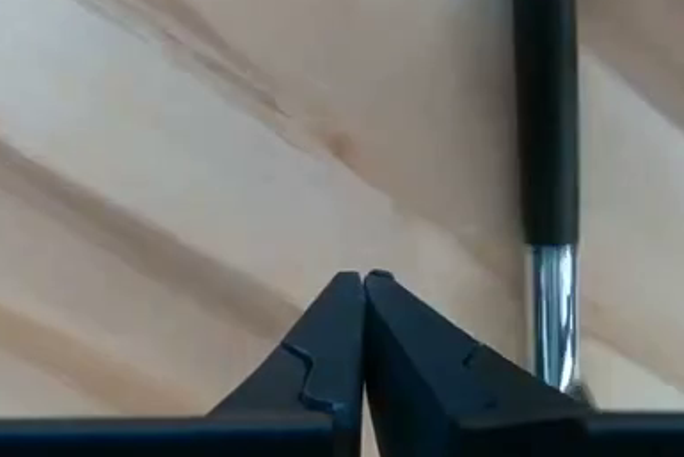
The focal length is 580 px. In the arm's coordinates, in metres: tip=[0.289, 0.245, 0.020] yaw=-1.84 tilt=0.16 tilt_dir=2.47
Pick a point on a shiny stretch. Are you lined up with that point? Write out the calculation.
Shiny stretch: at (549, 258)
Spot straight below the gripper: (369, 218)
Error right in the picture: about 0.041 m
Error up in the picture: about -0.007 m
Picture right, in the arm's axes = (cos(yaw), sin(yaw)) = (cos(-1.84), sin(-1.84)) = (-0.266, -0.964)
Picture up, in the arm's axes = (-sin(yaw), cos(yaw)) = (0.964, -0.266)
Move = error right * picture right + error up * picture up = 0.041 * (-0.266, -0.964) + (-0.007) * (0.964, -0.266) = (-0.018, -0.038) m
Target = tip + move = (0.289, 0.245) + (-0.018, -0.038) = (0.271, 0.207) m
Length of the move = sqrt((-0.018)^2 + (-0.038)^2) = 0.042 m
Lined up (within 0.02 m)? 0.042 >= 0.02, so no
